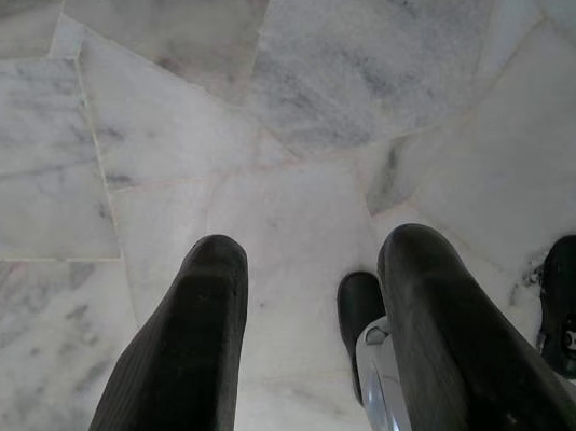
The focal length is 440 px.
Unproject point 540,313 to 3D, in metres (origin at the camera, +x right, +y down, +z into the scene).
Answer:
(0.364, 0.141, 0.621)

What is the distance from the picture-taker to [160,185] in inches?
25.89

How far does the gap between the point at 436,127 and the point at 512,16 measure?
0.19 metres

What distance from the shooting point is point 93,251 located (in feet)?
2.18

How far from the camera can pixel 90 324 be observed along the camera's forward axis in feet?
2.18

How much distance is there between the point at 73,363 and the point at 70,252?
17.2 cm

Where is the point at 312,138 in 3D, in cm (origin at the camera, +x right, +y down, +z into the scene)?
(3.6, -11.2, 64.1)

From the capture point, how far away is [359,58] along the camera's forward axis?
0.64 metres

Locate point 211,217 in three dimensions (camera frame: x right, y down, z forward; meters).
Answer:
(-0.113, 0.003, 0.652)

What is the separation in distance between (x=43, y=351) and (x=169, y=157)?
362 mm

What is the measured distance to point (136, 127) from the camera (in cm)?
66.1

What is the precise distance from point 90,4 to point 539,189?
0.72m

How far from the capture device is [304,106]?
2.107ft

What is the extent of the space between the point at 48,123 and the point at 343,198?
469mm

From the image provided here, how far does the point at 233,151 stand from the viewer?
650mm

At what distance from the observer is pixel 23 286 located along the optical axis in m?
0.68

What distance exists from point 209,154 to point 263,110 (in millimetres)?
103

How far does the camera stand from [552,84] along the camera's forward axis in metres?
0.62
